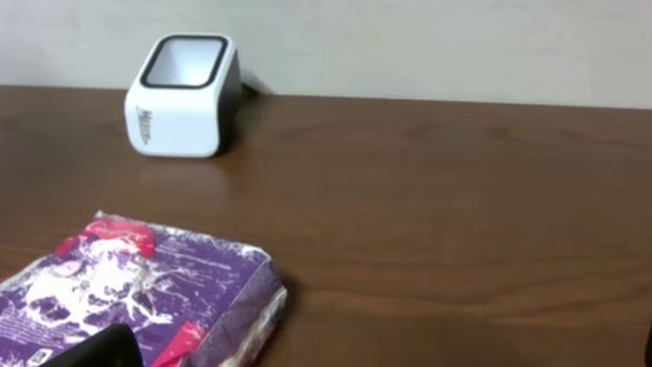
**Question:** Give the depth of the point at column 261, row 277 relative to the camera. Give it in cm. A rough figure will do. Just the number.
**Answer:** 29

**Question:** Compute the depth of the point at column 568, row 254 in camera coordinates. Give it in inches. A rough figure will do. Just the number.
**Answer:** 14

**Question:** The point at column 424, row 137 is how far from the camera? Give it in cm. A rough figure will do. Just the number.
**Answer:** 52

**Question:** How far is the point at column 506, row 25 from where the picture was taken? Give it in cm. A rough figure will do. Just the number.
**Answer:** 54

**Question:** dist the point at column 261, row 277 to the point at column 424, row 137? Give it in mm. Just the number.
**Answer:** 290

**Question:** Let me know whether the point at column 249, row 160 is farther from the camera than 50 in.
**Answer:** nope

